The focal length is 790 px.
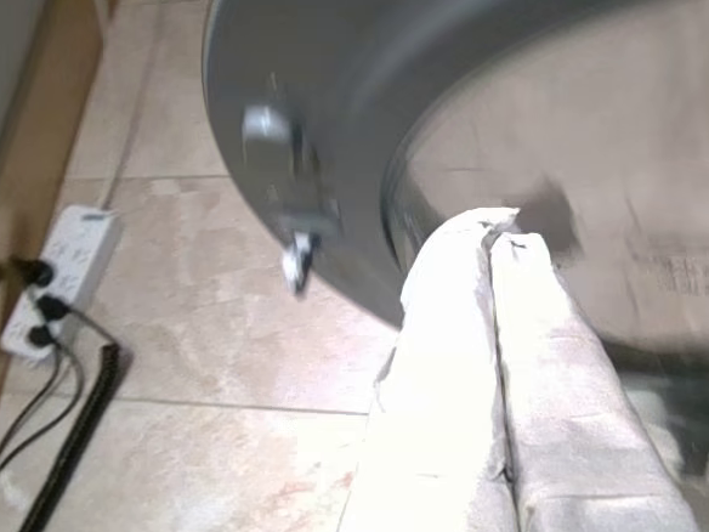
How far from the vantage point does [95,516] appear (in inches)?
41.96

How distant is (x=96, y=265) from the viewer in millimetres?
1243

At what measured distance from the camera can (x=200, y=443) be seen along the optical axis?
1048 millimetres

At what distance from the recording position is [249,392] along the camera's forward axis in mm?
1049

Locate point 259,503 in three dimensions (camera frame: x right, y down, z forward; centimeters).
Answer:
(-11.6, 29.4, 97.8)

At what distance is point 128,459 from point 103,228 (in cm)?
37.5

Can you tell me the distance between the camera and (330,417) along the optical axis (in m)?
0.991

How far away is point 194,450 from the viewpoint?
1.048m

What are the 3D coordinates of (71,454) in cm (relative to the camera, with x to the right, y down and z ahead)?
(-38.7, 26.0, 110.9)

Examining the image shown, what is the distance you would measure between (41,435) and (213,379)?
0.275 metres

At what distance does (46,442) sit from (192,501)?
0.261 metres

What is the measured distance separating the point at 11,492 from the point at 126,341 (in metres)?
0.257

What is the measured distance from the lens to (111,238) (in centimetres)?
126.4

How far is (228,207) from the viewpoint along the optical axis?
1.201 m
